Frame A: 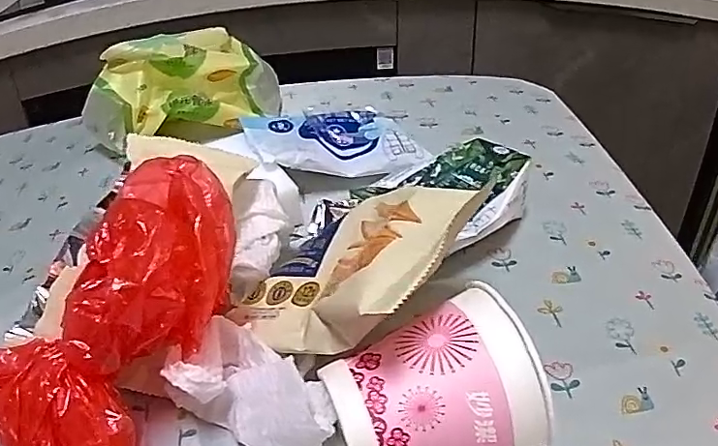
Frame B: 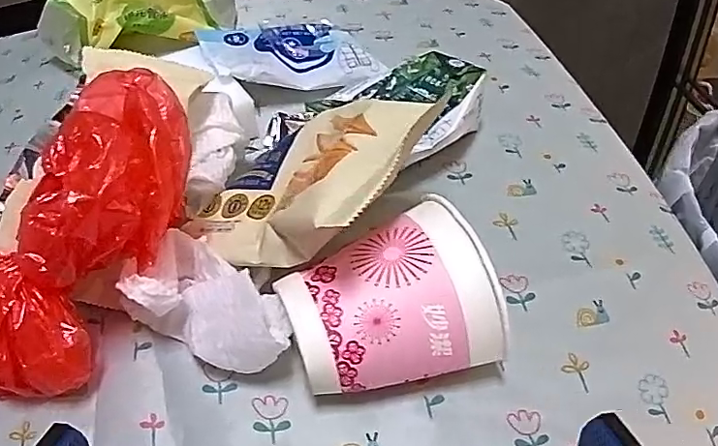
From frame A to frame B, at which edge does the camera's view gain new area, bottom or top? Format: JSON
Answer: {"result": "bottom"}
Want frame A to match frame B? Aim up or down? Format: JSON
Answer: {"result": "down"}
